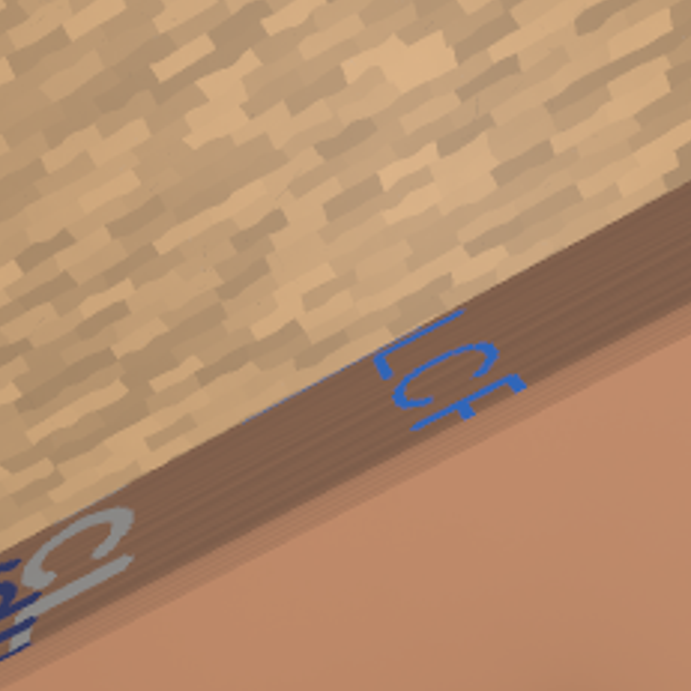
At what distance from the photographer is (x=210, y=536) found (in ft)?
0.395

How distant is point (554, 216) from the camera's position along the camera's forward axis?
36.52 inches

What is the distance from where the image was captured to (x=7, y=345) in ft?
2.903

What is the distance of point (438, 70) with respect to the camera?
34.14 inches
